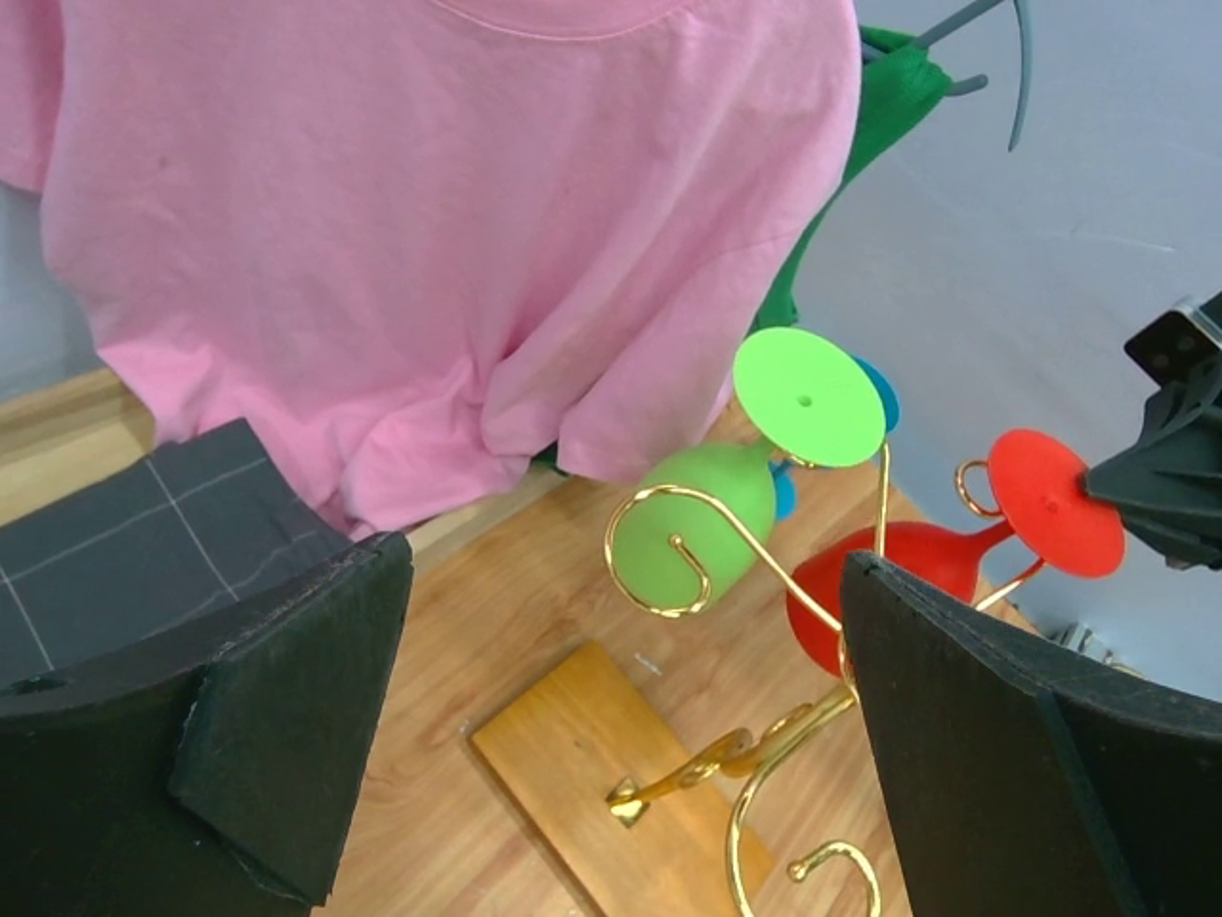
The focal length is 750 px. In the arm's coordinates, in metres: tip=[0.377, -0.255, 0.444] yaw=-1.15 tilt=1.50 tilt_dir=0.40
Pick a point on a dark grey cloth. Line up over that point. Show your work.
Dark grey cloth: pixel (201, 526)
Going straight down, the gripper lands at: (403, 857)
Offset right in the image ≈ -0.173 m
Offset up in the image ≈ 0.179 m
Image right, in the arm's axes = (cos(yaw), sin(yaw)) = (cos(-1.15), sin(-1.15)) = (0.408, -0.913)
Image up, in the arm's axes = (-sin(yaw), cos(yaw)) = (0.913, 0.408)
Move = offset right * image right + offset up * image up = -0.173 * (0.408, -0.913) + 0.179 * (0.913, 0.408) = (0.093, 0.231) m
Goal = tip + move = (0.377, -0.255) + (0.093, 0.231) = (0.470, -0.024) m
Length of the move = sqrt(0.093^2 + 0.231^2) = 0.249 m
Lined up before the move (within 0.02 m)? 0.249 >= 0.02, so no
